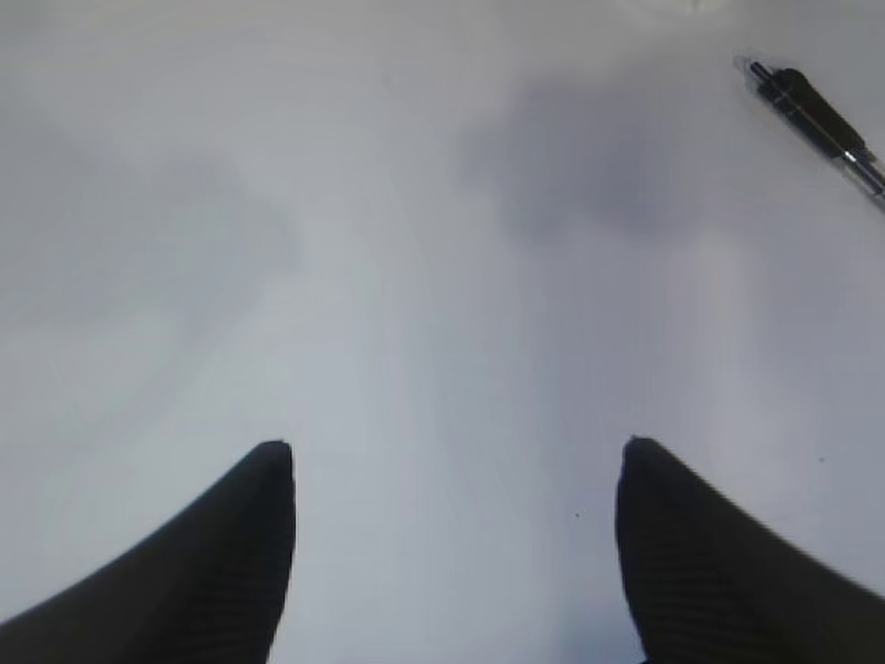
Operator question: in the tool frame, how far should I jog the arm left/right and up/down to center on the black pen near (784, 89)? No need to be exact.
right: 14 cm / up: 6 cm
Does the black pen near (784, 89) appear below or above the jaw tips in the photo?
above
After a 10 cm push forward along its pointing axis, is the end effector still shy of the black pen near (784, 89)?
yes
